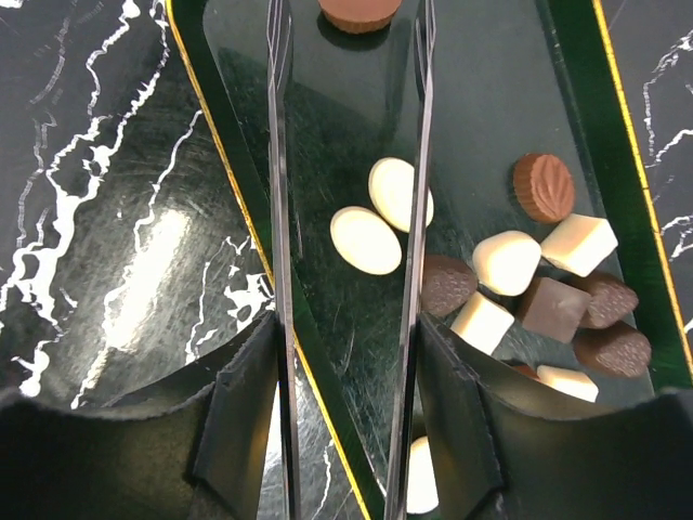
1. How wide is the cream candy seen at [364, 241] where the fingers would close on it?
The cream candy seen at [364, 241] is roughly 2.6 cm across.
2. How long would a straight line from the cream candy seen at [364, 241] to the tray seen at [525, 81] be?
From the cream candy seen at [364, 241] to the tray seen at [525, 81] it is 11.5 cm.
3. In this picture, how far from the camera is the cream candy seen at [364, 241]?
Measured from the camera, the cream candy seen at [364, 241] is 20.5 cm away.
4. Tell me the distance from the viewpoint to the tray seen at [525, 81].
The distance from the camera to the tray seen at [525, 81] is 21.1 cm.
